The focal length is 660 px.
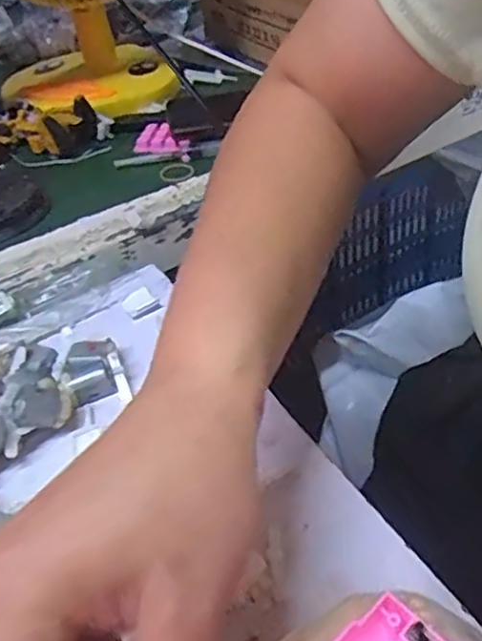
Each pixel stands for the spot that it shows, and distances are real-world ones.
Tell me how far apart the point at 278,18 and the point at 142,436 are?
2.068 ft

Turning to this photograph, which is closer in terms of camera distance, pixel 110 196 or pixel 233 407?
pixel 233 407

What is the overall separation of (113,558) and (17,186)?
454 millimetres

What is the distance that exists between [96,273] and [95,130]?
8.94 inches

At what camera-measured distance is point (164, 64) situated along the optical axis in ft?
2.464

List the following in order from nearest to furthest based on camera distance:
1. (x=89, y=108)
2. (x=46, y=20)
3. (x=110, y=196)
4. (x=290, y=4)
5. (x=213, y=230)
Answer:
(x=213, y=230) → (x=110, y=196) → (x=89, y=108) → (x=290, y=4) → (x=46, y=20)

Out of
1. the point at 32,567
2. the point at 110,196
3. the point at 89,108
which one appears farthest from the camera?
the point at 89,108

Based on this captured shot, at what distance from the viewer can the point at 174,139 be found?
61.4 centimetres

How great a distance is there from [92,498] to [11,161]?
50.6cm

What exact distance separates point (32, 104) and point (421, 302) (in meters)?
0.482

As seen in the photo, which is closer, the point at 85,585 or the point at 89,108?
the point at 85,585

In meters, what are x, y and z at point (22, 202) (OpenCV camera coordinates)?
(-0.175, -0.096, 0.540)

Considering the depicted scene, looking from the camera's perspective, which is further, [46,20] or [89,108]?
[46,20]

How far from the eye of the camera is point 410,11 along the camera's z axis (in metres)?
0.271

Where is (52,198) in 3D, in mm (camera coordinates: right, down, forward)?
(-154, -102, 550)

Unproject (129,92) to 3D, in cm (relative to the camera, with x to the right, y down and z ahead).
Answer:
(-11.9, -24.4, 69.2)

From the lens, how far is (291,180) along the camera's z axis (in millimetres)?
313

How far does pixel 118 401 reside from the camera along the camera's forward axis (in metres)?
0.391

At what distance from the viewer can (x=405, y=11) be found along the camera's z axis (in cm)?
27.3

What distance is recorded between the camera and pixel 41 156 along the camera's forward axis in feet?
2.043

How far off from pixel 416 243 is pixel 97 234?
836 mm

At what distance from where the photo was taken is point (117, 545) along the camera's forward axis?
18.6 centimetres

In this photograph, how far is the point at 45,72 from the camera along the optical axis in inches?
29.99
